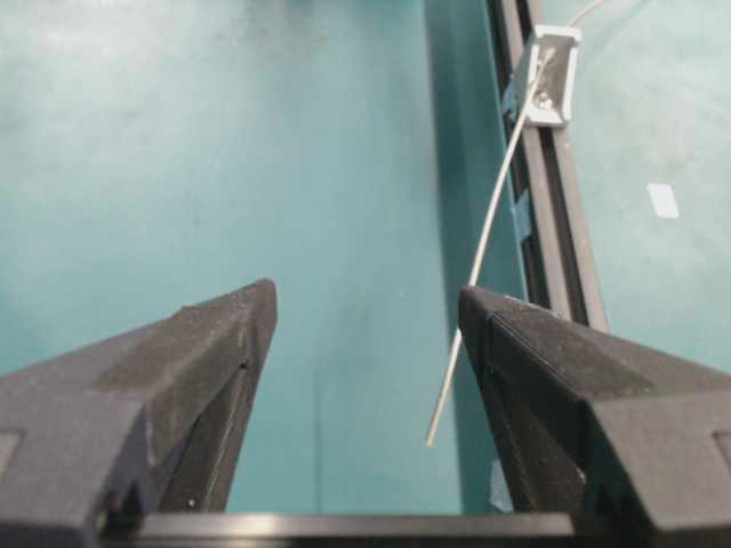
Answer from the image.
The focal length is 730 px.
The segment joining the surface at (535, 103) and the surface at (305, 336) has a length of 13.4 centimeters.
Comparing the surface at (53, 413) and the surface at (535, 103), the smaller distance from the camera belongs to the surface at (53, 413).
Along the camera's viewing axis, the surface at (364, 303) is 28.5 centimeters out.
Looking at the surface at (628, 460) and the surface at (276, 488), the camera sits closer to the surface at (628, 460).
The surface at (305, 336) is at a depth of 27.4 centimeters.
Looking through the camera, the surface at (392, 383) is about 26.9 centimeters away.
